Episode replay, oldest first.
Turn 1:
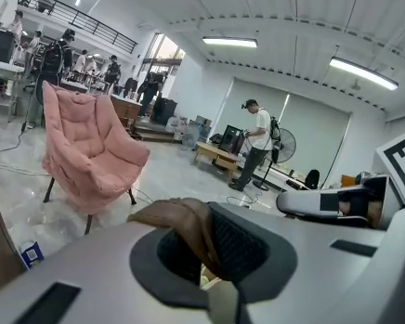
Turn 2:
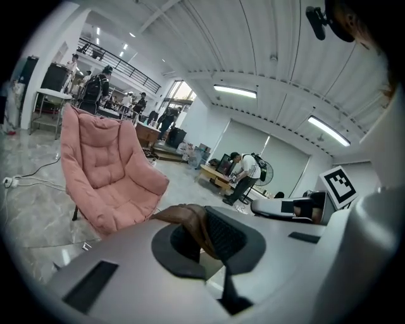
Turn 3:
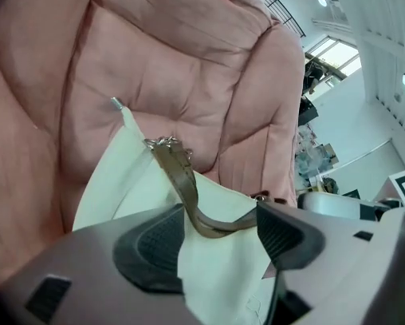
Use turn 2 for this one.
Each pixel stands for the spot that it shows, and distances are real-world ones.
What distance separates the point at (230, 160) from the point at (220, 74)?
2.38 m
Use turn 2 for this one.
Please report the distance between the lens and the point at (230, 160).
2.80 m
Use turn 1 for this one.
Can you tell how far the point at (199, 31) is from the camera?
2.08 m
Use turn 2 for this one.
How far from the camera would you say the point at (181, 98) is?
4.63 m
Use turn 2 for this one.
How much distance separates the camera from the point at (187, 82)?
2.60 m
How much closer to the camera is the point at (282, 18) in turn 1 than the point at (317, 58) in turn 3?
0.91 m
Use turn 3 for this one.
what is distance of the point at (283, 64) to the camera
0.20 m
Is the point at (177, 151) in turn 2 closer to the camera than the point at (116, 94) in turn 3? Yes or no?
no
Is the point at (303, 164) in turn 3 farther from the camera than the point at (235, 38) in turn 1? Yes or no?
yes
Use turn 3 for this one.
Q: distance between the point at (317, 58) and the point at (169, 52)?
5.73 m
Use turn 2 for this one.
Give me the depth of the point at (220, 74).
1.89 m
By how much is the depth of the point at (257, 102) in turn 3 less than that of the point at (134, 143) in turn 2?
0.48 m
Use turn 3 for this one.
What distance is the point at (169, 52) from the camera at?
0.17 m
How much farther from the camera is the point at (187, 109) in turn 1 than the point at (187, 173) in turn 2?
1.71 m
